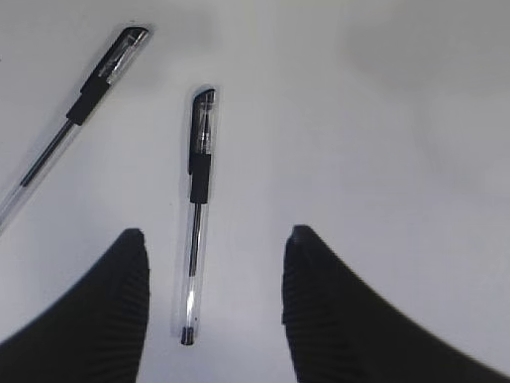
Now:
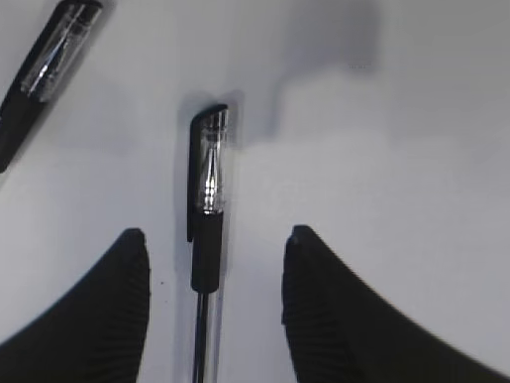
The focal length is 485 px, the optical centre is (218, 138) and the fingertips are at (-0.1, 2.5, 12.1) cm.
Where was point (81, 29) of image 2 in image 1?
[136, 44]
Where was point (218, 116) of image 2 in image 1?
[210, 96]
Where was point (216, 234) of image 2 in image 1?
[206, 168]
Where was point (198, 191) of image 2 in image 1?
[196, 141]
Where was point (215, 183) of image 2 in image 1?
[207, 135]
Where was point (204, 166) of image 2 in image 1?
[200, 126]
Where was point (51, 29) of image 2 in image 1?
[118, 43]
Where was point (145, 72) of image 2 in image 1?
[169, 69]
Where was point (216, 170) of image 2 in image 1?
[208, 128]
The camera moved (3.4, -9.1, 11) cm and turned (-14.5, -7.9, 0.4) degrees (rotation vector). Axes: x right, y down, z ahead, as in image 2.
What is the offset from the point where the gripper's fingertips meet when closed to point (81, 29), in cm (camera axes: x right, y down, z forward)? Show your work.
Same point in image 1: (136, 44)
Lens distortion: small
Corrected for the turn = (136, 44) rotated by (14.5, 7.9, -0.4) degrees = (199, -90)
Disparity in y = -90 - 29 = -119 px
Pixels from centre = -90 - 138 = -228 px
Depth = (focal length * move down - pixels from centre * move ahead) / disparity = (485 * (-9.1) - (-228) * 11) / (-119) = (-4413.5 - (-2508)) / (-119) = -1905.5 / (-119) = 16.0 cm
Right of the camera = (x - centre x) * depth / focal length = (81 - 218) * 16.0 / 485 = -4.5 cm
Down from the camera = (y - centre y) * depth / focal length = (29 - 138) * 16.0 / 485 = -3.6 cm
Offset = (right, down, depth) - fingertips = (-4.5, -3.6, 16.0) - (-0.1, 2.5, 12.1) = (-4.4, -6.1, 3.9) cm
Between the fingers? no
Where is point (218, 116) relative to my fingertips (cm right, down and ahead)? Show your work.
Same point in image 1: (210, 96)
Lens distortion: small
Corrected for the turn = (210, 96) rotated by (14.5, 7.9, -0.4) degrees = (278, -34)
Disparity in y = -34 - 116 = -150 px
Pixels from centre = -34 - 138 = -172 px
Depth = (focal length * move down - pixels from centre * move ahead) / disparity = (485 * (-9.1) - (-172) * 11) / (-150) = (-4413.5 - (-1892)) / (-150) = -2521.5 / (-150) = 16.8 cm
Right of the camera = (x - centre x) * depth / focal length = (218 - 218) * 16.8 / 485 = 0.0 cm
Down from the camera = (y - centre y) * depth / focal length = (116 - 138) * 16.8 / 485 = -0.8 cm
Offset = (right, down, depth) - fingertips = (0.0, -0.8, 16.8) - (-0.1, 2.5, 12.1) = (0.1, -3.3, 4.7) cm
Between the fingers? no
